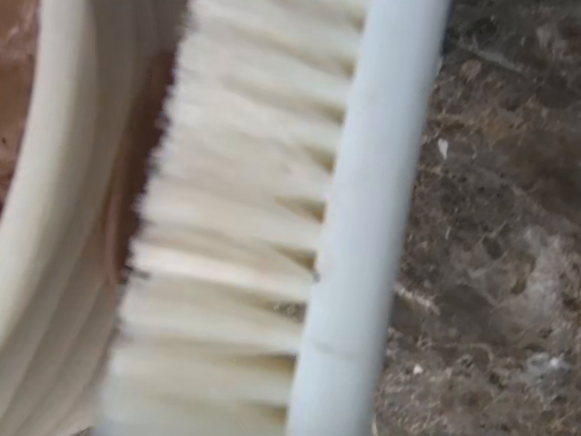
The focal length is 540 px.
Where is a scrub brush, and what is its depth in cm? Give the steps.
Location: (265, 250)
Edges: (141, 226), (398, 260)
Span in pixels = sqrt((398 - 141)**2 + (260 - 226)**2) = 259 px
Actual span ~ 3.4 cm
Depth = focal length * actual span / span in pixels = 540 * 3.4 / 259 = 7.1 cm
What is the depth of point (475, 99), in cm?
24.7
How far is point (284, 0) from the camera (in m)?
0.070
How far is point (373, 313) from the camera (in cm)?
6.3
